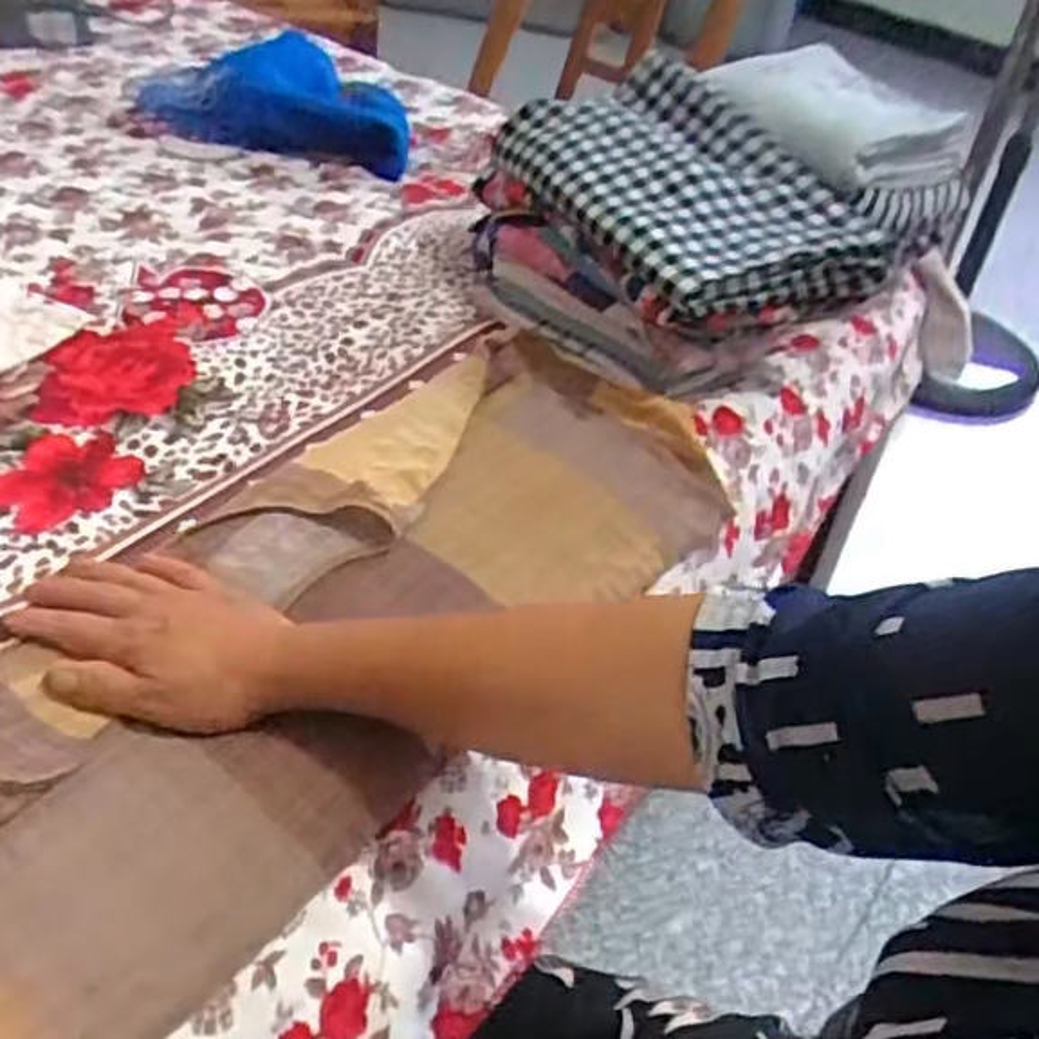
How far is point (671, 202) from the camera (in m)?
0.700
